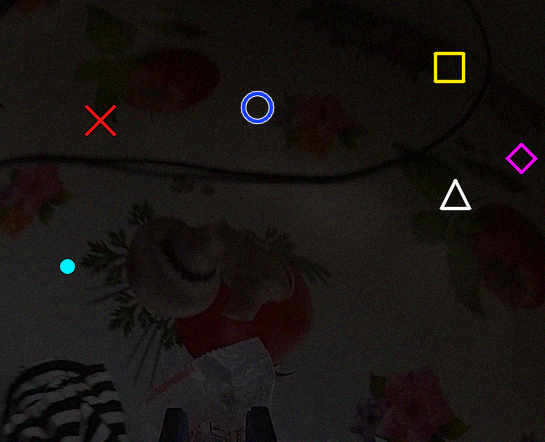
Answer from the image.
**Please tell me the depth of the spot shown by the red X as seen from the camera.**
approximately 248 millimeters

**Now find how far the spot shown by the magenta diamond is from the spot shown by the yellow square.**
approximately 90 millimeters

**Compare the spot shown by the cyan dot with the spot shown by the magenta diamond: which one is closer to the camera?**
the spot shown by the cyan dot

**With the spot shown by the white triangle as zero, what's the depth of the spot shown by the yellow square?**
approximately 56 millimeters

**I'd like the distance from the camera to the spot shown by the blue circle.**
approximately 256 millimeters

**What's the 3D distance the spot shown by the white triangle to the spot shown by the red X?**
approximately 228 millimeters

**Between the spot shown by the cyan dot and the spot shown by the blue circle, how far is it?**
approximately 151 millimeters

